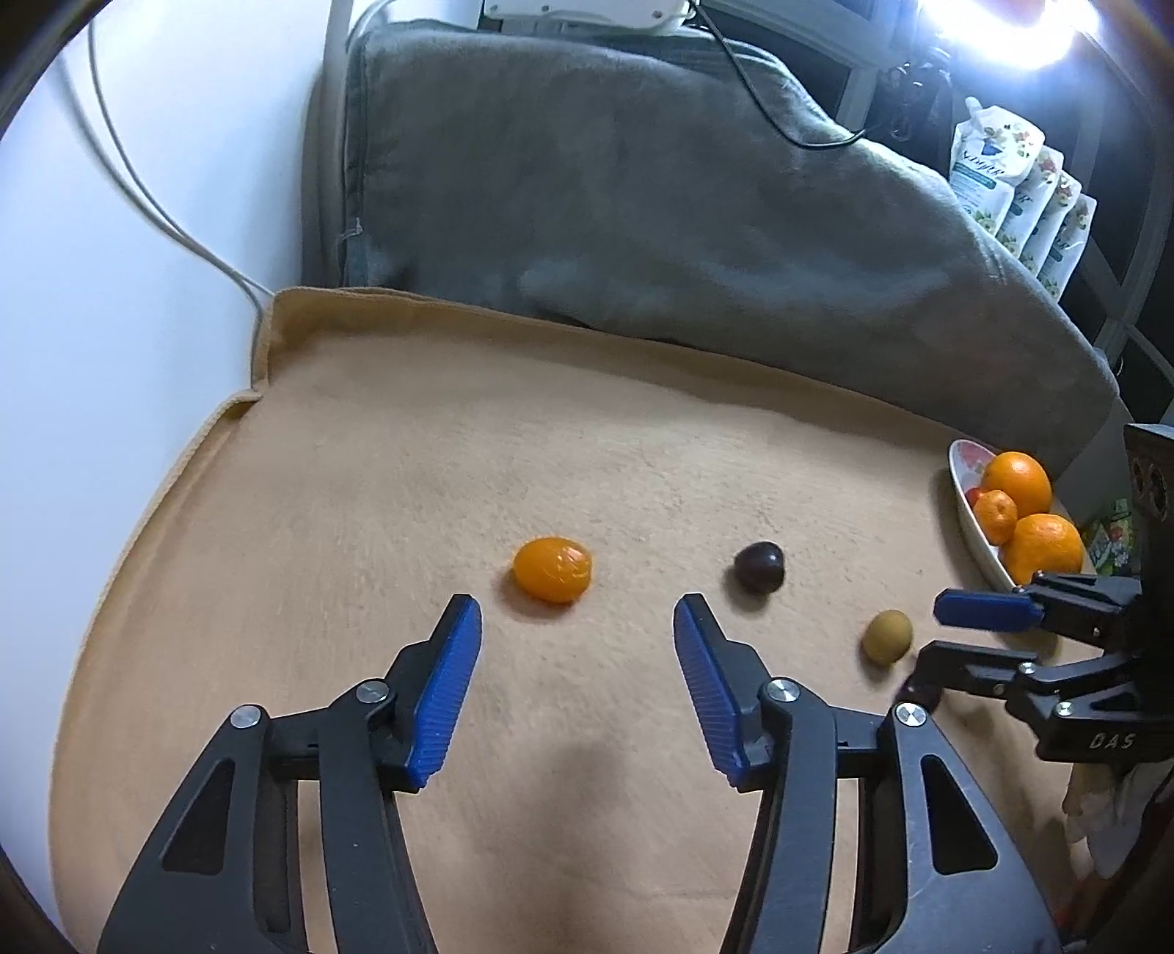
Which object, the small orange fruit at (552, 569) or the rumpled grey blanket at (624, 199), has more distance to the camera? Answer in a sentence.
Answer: The rumpled grey blanket, it's more distant.
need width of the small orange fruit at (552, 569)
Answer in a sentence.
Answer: It's about 2.9 centimeters across.
